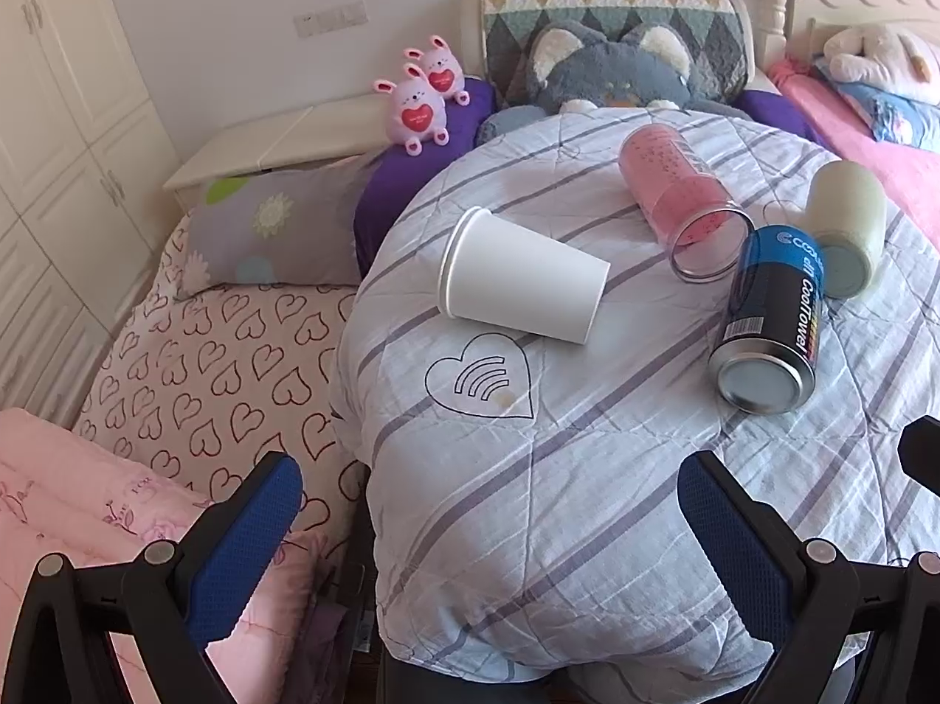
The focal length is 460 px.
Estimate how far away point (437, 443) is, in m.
0.26
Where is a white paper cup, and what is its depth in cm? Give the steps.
Location: (502, 273)
Opposite edges: (444, 255), (597, 305)
Apparent size = √((597 − 444)² + (305 − 255)²) = 161 px
True size ≈ 9.3 cm
Depth = focal length × true size / apparent size = 460 × 9.3 / 161 = 26.6 cm
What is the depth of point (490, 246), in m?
0.27
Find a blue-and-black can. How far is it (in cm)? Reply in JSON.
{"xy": [764, 356], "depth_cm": 20.2}
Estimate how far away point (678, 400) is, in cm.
25.0
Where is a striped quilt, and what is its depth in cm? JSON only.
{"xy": [535, 542], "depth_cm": 21.3}
